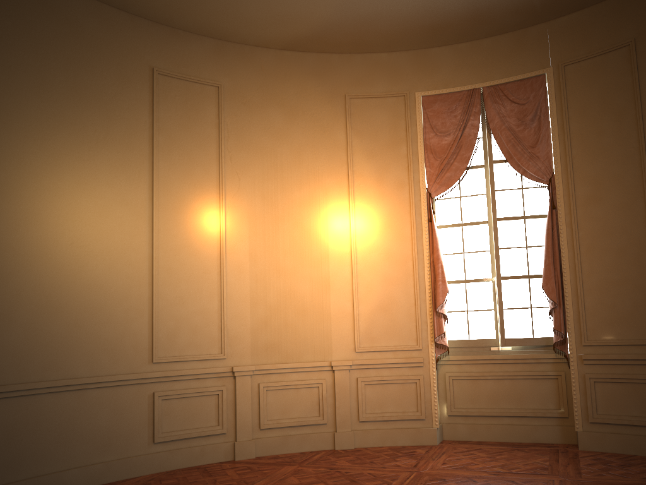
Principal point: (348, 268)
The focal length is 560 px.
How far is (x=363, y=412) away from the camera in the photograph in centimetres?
579

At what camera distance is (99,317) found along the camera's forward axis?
481cm

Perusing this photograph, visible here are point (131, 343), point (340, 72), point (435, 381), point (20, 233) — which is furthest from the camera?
point (340, 72)

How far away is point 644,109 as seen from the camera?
5102 millimetres

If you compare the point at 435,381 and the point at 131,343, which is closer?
the point at 131,343

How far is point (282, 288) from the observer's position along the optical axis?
5792mm

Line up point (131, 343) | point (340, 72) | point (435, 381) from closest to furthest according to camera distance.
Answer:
1. point (131, 343)
2. point (435, 381)
3. point (340, 72)

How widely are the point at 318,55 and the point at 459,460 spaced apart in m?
4.44

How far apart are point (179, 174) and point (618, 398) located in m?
4.63

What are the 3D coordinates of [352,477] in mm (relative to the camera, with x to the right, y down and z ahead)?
(34, 1707, 4566)

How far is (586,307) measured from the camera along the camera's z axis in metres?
5.33

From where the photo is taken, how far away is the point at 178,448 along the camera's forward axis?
515cm

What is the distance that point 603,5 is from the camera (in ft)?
17.8

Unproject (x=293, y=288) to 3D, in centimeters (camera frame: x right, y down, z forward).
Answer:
(-58, 21, 583)

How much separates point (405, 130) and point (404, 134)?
0.05 metres

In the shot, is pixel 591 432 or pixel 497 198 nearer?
pixel 591 432

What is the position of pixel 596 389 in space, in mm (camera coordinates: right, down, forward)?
(2314, 1135, 5227)

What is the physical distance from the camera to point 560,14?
5.61 meters

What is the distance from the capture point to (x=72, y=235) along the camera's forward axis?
471cm

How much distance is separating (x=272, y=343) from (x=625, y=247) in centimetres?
350

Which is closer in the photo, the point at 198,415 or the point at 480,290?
the point at 198,415

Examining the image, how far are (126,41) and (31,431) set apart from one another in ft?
11.6

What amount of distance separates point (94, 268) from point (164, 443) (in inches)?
66.5
